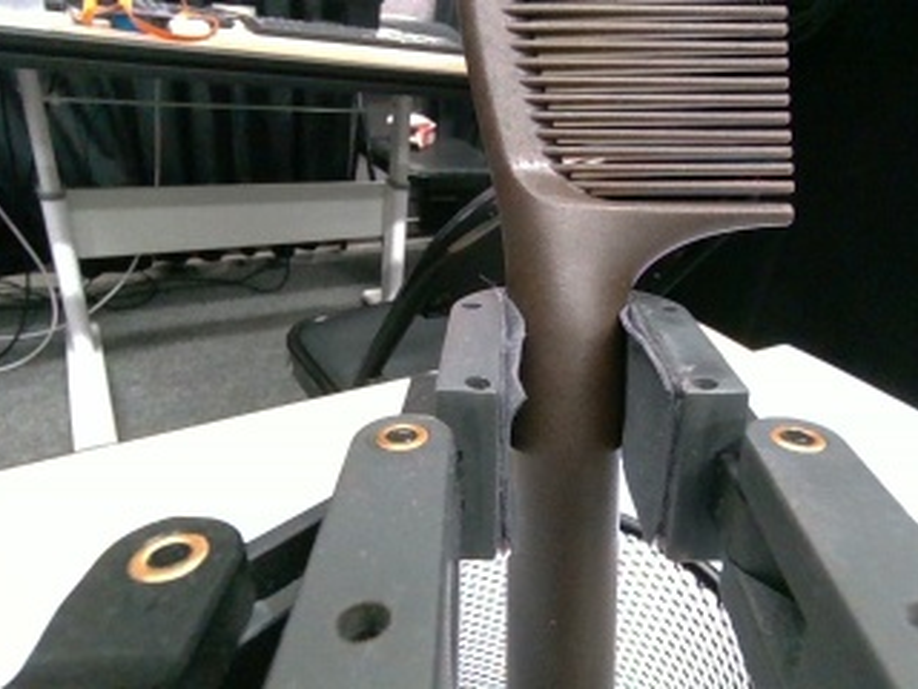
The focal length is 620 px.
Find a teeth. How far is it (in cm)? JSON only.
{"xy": [655, 78], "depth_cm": 10.1}
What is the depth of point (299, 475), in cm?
31.3
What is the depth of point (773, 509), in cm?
6.6
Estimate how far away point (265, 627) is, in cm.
6.3
